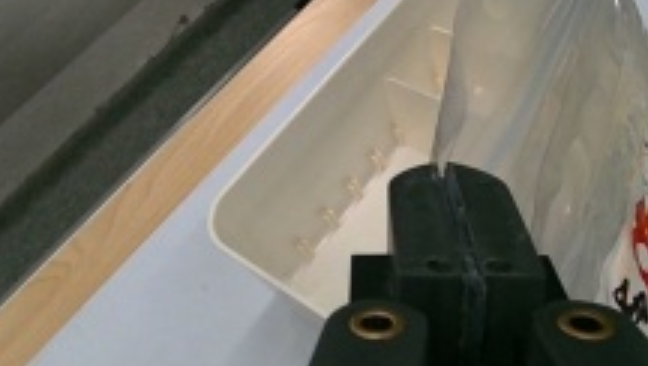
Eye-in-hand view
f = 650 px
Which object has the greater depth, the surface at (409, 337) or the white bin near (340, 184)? white bin near (340, 184)
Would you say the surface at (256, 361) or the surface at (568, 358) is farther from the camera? surface at (256, 361)
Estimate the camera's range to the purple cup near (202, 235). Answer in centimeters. not in the image
